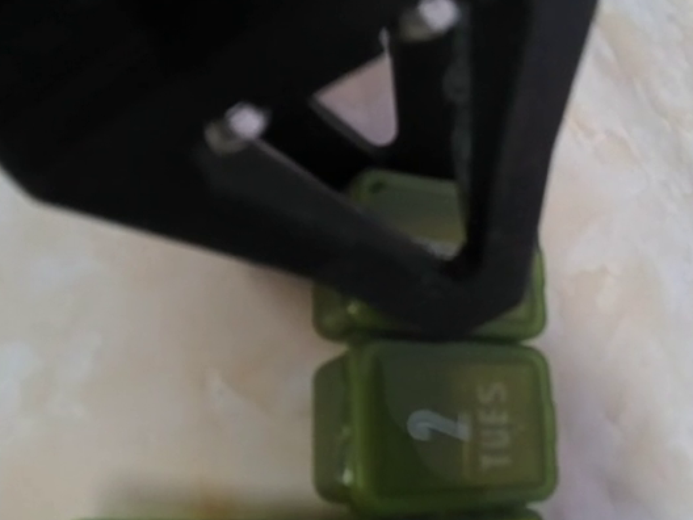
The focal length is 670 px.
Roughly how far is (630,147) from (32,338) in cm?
16.2

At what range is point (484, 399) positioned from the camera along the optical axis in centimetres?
11.1

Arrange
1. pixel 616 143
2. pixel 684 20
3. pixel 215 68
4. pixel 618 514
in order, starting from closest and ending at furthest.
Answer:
pixel 215 68
pixel 618 514
pixel 616 143
pixel 684 20

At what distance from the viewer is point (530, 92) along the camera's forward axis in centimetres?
7.4

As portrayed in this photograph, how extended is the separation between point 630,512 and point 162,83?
14.7 cm

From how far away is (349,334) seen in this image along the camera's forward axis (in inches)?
4.51

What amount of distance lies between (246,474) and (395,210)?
5.4 centimetres

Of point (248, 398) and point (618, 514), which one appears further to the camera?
point (618, 514)

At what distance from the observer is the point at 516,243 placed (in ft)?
0.319

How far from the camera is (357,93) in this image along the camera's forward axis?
14.9 centimetres

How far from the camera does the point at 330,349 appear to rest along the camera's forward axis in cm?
13.0

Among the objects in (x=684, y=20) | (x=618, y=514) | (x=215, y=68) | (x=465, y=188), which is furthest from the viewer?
(x=684, y=20)

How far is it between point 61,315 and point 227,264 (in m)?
0.032

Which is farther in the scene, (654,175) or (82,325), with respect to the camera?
(654,175)

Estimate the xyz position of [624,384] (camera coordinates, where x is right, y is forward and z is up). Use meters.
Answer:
(0.069, 0.158, -0.031)

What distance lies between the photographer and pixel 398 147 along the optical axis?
0.417ft

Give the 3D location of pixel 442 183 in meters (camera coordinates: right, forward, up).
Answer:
(0.017, 0.118, 0.014)

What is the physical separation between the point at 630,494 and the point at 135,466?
11.4 centimetres

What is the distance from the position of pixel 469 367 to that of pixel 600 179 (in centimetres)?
8.9

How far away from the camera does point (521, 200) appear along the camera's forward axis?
0.090 metres

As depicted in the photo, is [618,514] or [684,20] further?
[684,20]

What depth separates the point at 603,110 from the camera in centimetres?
18.3

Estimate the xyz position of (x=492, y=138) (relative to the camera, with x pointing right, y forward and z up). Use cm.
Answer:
(1.8, 8.1, 1.5)
